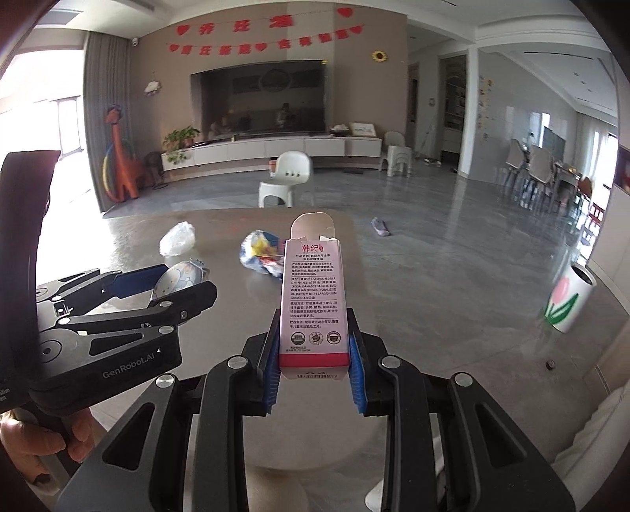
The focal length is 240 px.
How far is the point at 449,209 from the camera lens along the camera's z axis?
1.863m

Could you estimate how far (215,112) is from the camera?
2.299 m

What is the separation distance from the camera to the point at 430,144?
147.87 inches

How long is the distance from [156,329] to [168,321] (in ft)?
0.057

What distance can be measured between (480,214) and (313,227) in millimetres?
2336

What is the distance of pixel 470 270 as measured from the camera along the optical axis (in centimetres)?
112.3

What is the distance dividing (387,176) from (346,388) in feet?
9.267

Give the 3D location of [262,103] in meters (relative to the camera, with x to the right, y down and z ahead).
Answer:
(-0.595, -1.772, 2.306)

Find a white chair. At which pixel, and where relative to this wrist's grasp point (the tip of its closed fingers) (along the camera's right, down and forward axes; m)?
(286,179), offset (-0.192, -0.566, 1.428)

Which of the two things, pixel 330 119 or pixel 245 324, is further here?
pixel 330 119

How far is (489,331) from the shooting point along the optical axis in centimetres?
76.6

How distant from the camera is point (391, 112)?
8.312 feet

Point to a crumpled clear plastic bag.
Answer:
(178,238)

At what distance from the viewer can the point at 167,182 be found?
2691mm

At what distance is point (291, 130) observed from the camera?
8.222 feet

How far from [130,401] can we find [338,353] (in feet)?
1.025

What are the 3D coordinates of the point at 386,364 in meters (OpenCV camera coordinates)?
(0.024, 0.036, 0.074)

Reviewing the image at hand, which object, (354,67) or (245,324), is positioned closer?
(245,324)

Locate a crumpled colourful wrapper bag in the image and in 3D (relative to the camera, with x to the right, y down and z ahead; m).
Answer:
(262,256), at (-0.087, -0.004, 0.400)

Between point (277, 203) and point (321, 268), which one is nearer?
point (321, 268)
